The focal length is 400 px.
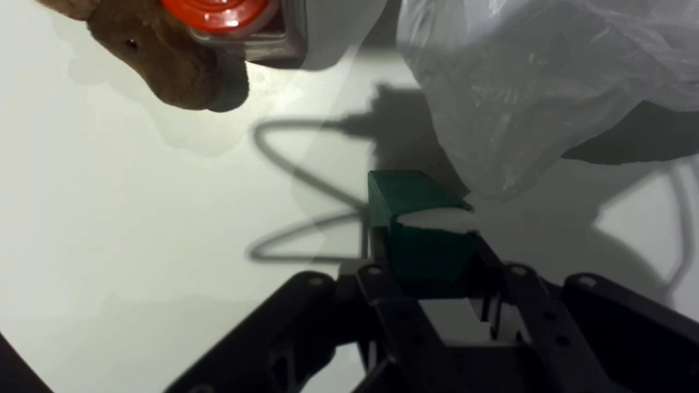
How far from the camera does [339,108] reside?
24.9cm

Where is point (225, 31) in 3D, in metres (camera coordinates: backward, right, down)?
(-0.136, -0.043, -0.057)

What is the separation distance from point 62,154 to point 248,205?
12.1 centimetres

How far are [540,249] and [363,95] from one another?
158 millimetres

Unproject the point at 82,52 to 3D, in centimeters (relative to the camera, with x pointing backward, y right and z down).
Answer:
(-24.0, -16.1, -8.8)

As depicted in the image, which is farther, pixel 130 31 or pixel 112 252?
pixel 112 252

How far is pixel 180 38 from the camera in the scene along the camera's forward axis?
0.19 metres

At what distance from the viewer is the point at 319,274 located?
0.400 ft

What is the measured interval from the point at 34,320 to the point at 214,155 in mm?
183

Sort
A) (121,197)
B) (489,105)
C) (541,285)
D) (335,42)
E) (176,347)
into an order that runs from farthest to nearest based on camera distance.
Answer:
(176,347) → (121,197) → (335,42) → (489,105) → (541,285)

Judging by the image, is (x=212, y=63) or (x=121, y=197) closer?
(x=212, y=63)

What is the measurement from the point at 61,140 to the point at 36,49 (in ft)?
0.18

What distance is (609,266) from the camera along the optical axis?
0.909ft

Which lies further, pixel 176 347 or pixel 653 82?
pixel 176 347

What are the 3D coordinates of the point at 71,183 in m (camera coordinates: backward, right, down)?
(-0.261, -0.182, -0.010)

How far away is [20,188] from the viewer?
10.30 inches

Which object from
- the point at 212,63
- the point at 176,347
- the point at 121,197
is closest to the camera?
the point at 212,63

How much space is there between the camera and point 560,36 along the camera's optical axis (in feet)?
0.47

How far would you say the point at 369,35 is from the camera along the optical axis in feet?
0.78

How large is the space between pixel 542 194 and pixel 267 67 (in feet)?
0.63

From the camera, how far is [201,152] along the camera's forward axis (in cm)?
25.6

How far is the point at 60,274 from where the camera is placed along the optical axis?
277mm

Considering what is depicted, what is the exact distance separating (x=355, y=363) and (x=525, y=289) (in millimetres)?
211
